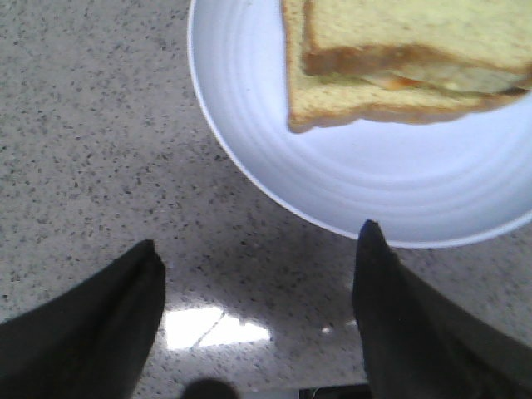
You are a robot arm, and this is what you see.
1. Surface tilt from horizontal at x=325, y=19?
11°.
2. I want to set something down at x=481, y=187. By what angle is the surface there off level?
35°.
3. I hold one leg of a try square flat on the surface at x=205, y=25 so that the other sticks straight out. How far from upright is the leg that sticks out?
51°.
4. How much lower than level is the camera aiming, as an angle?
80°.
